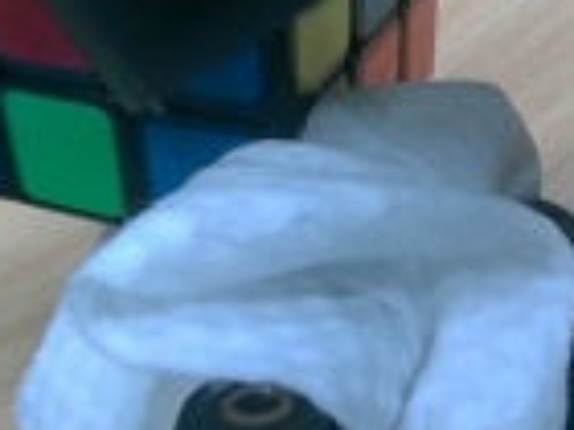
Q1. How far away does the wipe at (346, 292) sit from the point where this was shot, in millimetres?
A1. 79 mm.

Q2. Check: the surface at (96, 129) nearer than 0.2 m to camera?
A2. Yes.

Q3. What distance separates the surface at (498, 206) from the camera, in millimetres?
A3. 78 mm.

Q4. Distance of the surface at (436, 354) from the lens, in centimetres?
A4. 7.6 cm.

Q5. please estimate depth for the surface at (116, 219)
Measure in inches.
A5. 4.2 in.

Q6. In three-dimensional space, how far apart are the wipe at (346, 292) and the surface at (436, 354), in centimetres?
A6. 1.0 cm.

